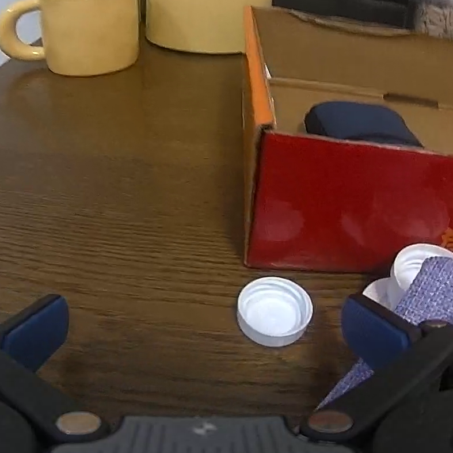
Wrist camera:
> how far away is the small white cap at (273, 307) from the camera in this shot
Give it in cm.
16.4 cm
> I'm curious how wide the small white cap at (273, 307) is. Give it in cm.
3.0 cm
